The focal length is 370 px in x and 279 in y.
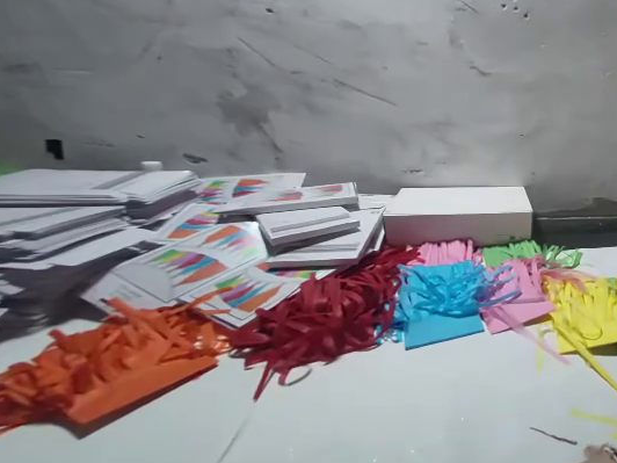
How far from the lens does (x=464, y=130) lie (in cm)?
97.0

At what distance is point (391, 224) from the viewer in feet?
3.196

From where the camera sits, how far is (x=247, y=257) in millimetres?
977

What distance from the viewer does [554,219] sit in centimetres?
102.0

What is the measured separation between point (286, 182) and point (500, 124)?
606 millimetres

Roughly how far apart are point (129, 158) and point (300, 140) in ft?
1.454

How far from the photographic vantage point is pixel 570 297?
1.936ft

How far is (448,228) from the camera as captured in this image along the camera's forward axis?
926 mm

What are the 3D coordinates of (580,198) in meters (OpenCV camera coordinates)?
(0.711, -0.099, 0.956)

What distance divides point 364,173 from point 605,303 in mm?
814

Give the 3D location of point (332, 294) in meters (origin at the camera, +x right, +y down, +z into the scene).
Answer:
(0.031, 0.139, 0.738)

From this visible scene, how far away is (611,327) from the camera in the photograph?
0.491 metres

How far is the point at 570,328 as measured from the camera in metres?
0.529

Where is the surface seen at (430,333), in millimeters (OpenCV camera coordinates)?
(166, 227, 652)

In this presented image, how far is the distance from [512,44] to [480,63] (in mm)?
106

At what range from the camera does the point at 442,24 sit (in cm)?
83.6
